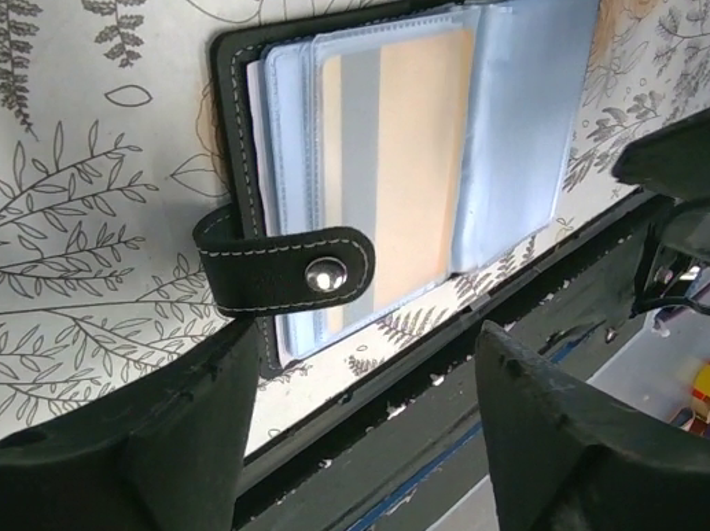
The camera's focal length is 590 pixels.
Does the extended centerline of the gripper come within 0.034 m of the orange-yellow credit card located at (x=415, y=155)?
yep
how far from the holder located at (x=230, y=100) are the gripper tips right now
About 0.064 m straight-line.
What advance is still needed to bring the fingertips level with the orange-yellow credit card located at (x=415, y=155)?
0.053 m forward.
